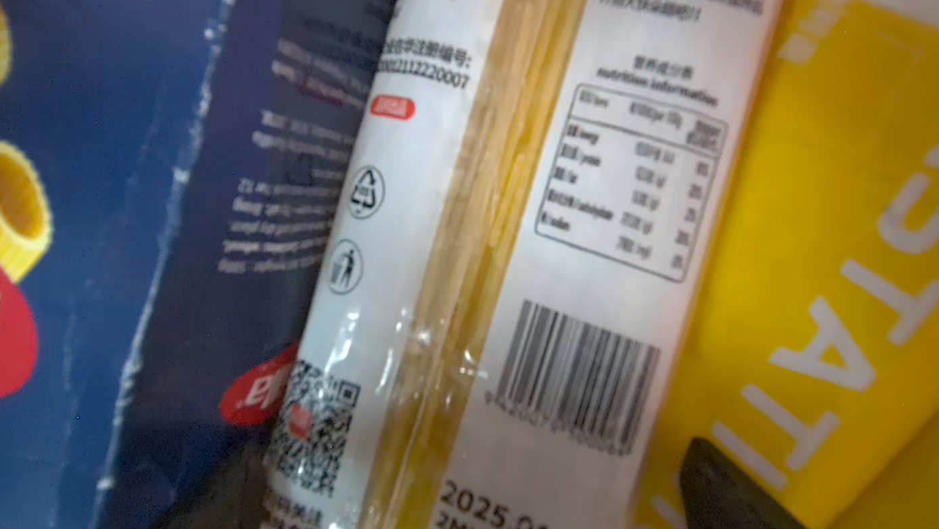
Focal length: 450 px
Which way should the camera pan to bring the outer yellow packet at [936, 170] to the middle of the frame: left or right?
Answer:
Right.
What sign is the outer yellow packet at [936, 170]'s horizontal offset from centre if leftward counts as positive, positive or negative?
Answer:
Negative.
